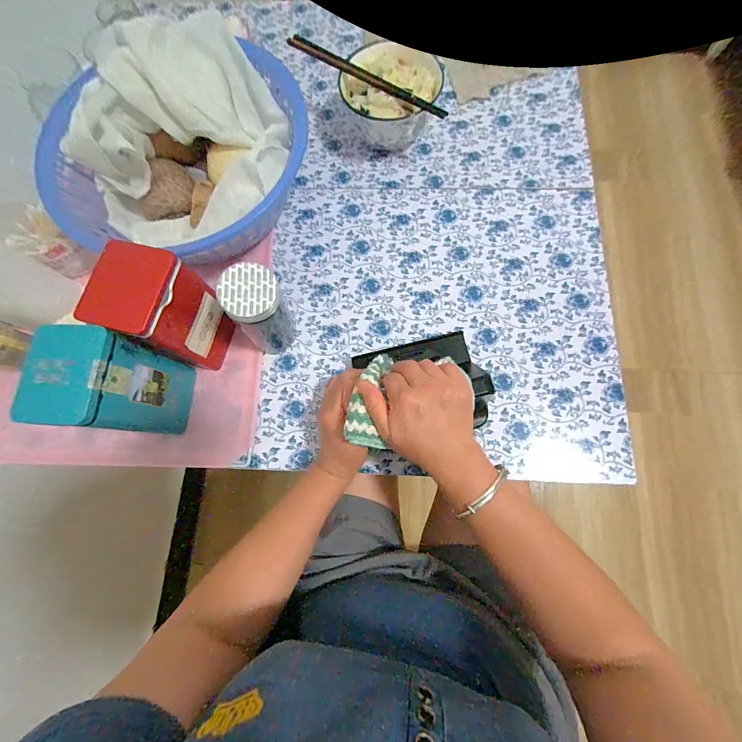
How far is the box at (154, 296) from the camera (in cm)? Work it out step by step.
Edge pixels: (91, 273), (235, 330)
Actual span ≈ 16.8 cm
Span in pixels = √((235 - 91)² + (330 - 273)²) = 155 px
Focal length ≈ 330 px
Distance from the camera = focal length × actual span / span in pixels = 330 × 16.8 / 155 = 35.8 cm
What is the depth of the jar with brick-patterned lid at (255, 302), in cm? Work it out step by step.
Edge pixels: (225, 268), (293, 340)
Actual span ≈ 11.1 cm
Span in pixels = √((293 - 225)² + (340 - 268)²) = 99 px
Distance from the camera = focal length × actual span / span in pixels = 330 × 11.1 / 99 = 37.0 cm
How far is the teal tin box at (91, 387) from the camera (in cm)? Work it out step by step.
Edge pixels: (20, 371), (195, 384)
Actual span ≈ 17.9 cm
Span in pixels = √((195 - 20)² + (384 - 371)²) = 175 px
Distance from the camera = focal length × actual span / span in pixels = 330 × 17.9 / 175 = 33.8 cm
